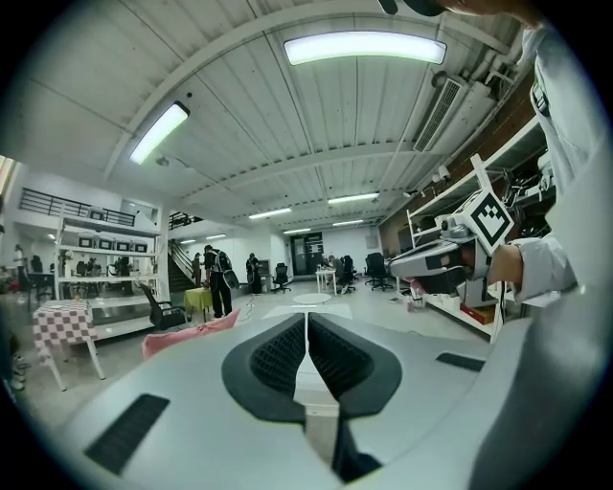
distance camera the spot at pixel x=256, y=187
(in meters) about 3.252 m
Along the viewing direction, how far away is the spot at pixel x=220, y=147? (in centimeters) about 186.1 cm
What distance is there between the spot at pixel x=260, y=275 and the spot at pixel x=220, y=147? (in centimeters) about 452.0 cm
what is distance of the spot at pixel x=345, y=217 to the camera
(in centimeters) about 545.7 cm
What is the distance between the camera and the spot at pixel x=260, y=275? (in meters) about 5.407 m
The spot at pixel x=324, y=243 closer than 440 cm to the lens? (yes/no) no
